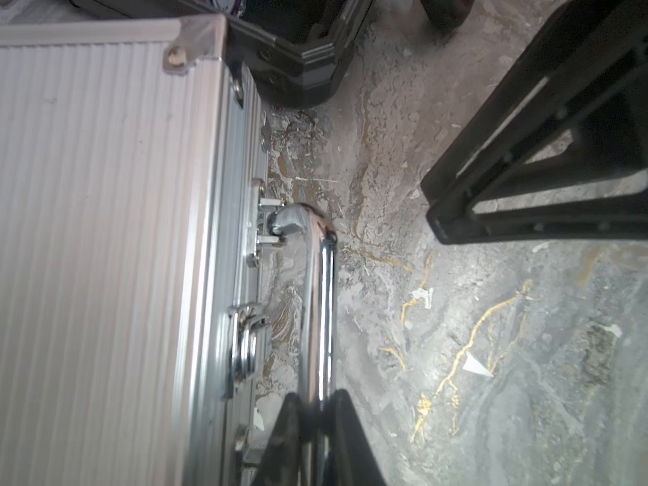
Query: Depth-wise, which is further back, the surface at [178, 388] or the surface at [462, 25]?
Result: The surface at [462, 25].
Query: how far away is the surface at [62, 428] from the camera in this shot
Result: 0.073 metres.
Query: Depth of the surface at [457, 314] from the viewer?
Result: 0.168 metres.
Query: Guess how far the surface at [23, 384] is from the lens.
Result: 0.076 metres.
Query: How far away from the viewer does the surface at [72, 143] sit?
Result: 0.088 metres.
Query: Could you work out the distance between the surface at [457, 314] and the surface at [62, 428]?
Result: 0.182 metres.
